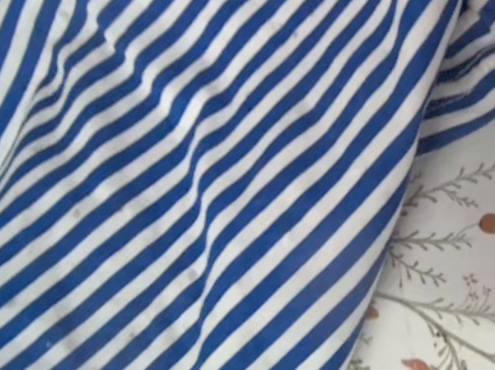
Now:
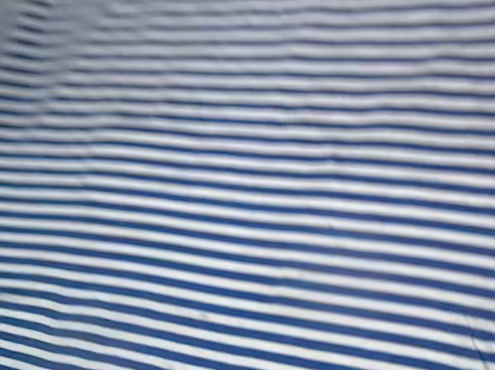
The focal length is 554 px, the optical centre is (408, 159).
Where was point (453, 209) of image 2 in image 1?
out of view
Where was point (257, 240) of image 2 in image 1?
out of view
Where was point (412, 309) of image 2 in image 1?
out of view
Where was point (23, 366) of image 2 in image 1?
out of view
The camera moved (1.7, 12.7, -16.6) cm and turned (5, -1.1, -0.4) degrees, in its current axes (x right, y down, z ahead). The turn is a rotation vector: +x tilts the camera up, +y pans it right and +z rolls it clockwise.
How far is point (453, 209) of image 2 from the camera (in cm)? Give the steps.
In image 1: out of view, so can't triangulate
Estimated depth ~ 29.1 cm
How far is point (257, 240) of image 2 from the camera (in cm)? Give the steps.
In image 1: out of view, so can't triangulate
Estimated depth ~ 32.0 cm
